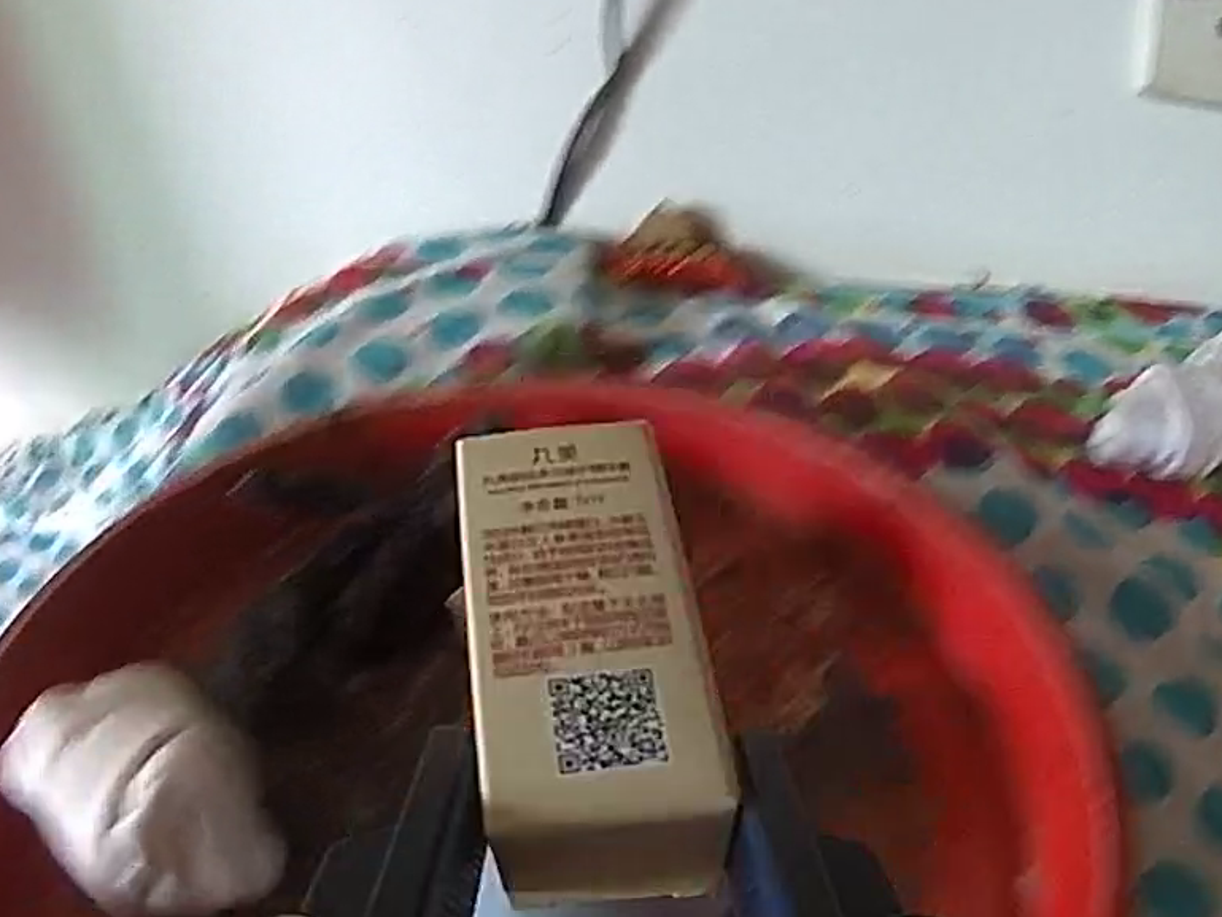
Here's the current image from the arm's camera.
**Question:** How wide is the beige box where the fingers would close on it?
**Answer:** ~3.1 cm

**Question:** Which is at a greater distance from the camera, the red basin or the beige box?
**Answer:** the red basin

